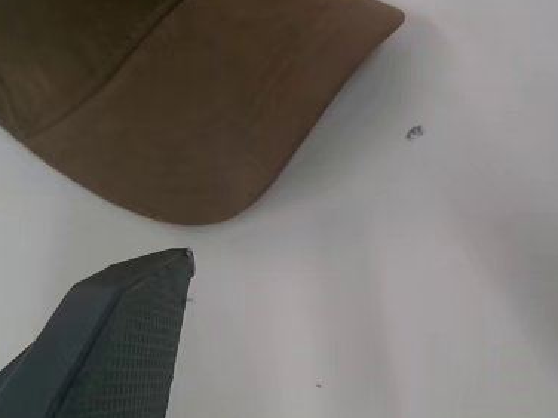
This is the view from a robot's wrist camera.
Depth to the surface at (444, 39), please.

24.5 cm

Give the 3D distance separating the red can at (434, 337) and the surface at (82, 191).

can't see any red can

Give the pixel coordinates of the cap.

(119, 28)

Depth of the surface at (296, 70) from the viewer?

22.5 cm

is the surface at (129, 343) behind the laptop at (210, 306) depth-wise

no laptop in this image

